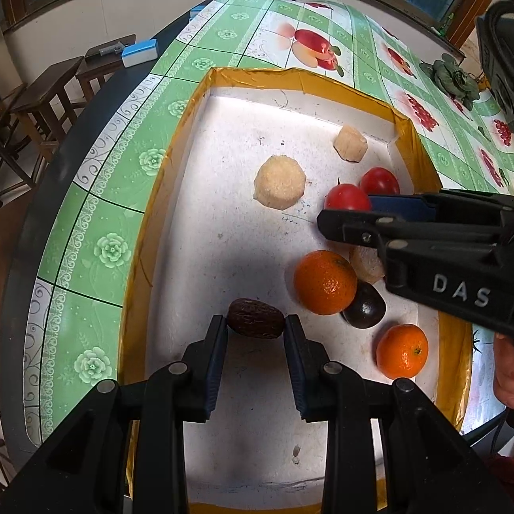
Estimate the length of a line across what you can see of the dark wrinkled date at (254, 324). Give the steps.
Real span ≈ 1.9 cm
Edge pixels: (252, 338), (258, 300)
Span in the image = √((258 − 252)² + (338 − 300)²) = 38 px
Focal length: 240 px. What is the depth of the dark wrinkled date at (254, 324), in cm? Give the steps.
Distance = focal length × real span / span in the image = 240 × 1.9 / 38 = 12.0 cm
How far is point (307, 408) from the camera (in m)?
0.065
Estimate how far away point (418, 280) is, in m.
0.062
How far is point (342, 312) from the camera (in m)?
0.133
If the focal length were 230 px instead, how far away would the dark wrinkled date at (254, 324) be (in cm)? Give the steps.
Distance = focal length × real span / span in the image = 230 × 1.9 / 38 = 11.5 cm
